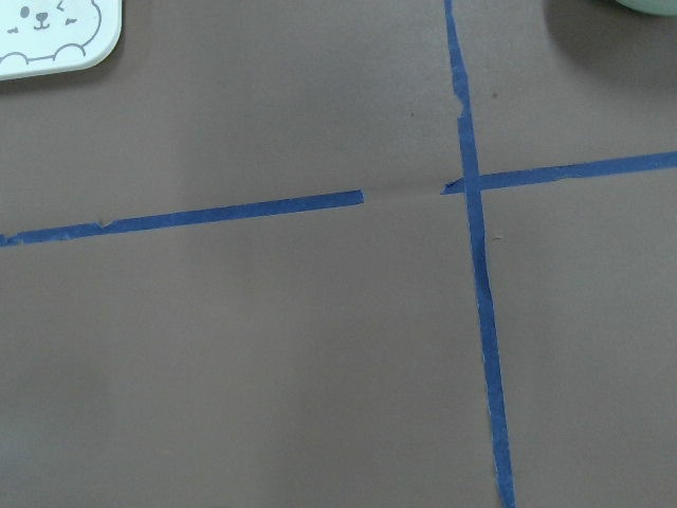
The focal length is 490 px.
> Would you say pixel (590, 455) lies more than 40 centimeters from where the camera is? Return a boolean.
False
> Would you say pixel (387, 107) lies more than 10 centimeters from where the camera is? Return a boolean.
True
> Would you say pixel (407, 452) lies more than 19 centimeters from where the camera is? Return a boolean.
True
> Would you say pixel (655, 65) lies more than 60 centimeters from where the camera is? Return a boolean.
False
> Would you say pixel (178, 72) lies more than 50 centimeters from where the camera is? Return a boolean.
False
> Would you say pixel (526, 350) lies more than 42 centimeters from where the camera is? Return a boolean.
False
> Find the distance between pixel (551, 437) and the camera. (Unit: cm)
30.1
